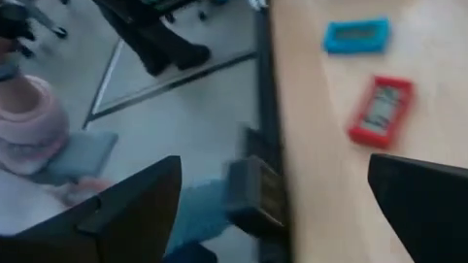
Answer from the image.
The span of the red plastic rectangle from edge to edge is three centimetres.
